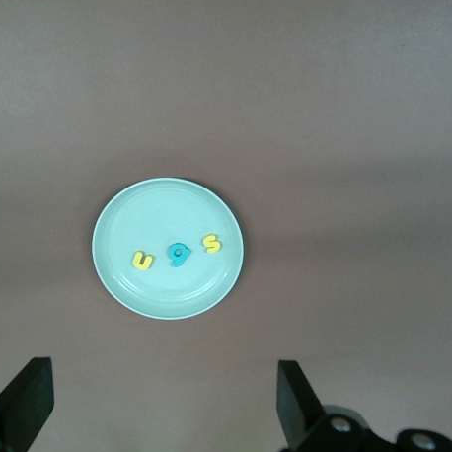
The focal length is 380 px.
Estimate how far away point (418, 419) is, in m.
0.608
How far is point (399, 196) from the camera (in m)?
0.501
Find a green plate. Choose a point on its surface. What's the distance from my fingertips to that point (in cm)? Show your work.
Where the fingertips would meet: pixel (168, 368), depth ≈ 16.4 cm
Green plate: pixel (168, 292), depth ≈ 54.3 cm
Ahead = object depth - fingertip depth = 54.3 - 16.4 = 37.9 cm
Right of the fingertips ≈ -2.6 cm
Down from the fingertips ≈ 3.0 cm
Distance = sqrt(ahead^2 + right^2 + down^2) = sqrt(37.9^2 + (-2.6)^2 + 3.0^2) = 38.1 cm
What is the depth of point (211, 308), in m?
0.554
